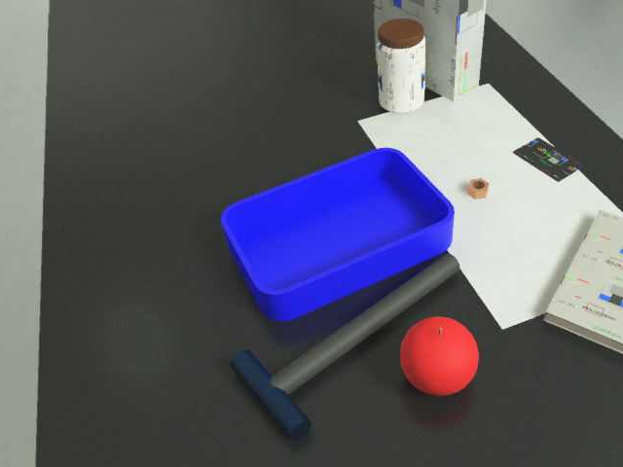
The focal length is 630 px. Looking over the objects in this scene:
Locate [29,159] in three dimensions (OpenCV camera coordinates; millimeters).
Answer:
(-906, -240, 2085)

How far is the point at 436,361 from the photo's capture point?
595mm

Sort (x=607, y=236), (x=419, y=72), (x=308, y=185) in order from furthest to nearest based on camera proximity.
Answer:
(x=419, y=72), (x=308, y=185), (x=607, y=236)

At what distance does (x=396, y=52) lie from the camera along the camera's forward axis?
2.987ft

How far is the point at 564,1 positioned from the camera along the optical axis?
8.063ft

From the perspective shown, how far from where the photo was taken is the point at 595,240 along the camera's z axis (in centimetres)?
73.9

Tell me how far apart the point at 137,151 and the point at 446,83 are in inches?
19.47

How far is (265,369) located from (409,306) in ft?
0.595

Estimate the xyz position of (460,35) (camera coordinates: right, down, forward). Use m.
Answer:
(0.220, -0.292, 0.919)

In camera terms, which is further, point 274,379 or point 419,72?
point 419,72

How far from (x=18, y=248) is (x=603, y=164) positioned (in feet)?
5.053

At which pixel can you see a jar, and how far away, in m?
(401,65), 0.923 m

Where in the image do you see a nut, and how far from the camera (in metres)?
(478, 188), 0.849 metres

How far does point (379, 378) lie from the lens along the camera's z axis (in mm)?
664

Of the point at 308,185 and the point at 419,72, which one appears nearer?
the point at 308,185

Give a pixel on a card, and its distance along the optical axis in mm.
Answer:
(548,159), 875 mm

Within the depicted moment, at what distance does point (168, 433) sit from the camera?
649 millimetres

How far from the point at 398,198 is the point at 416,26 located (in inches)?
10.61

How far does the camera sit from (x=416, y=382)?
61.5 centimetres

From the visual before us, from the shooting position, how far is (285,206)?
2.764 feet
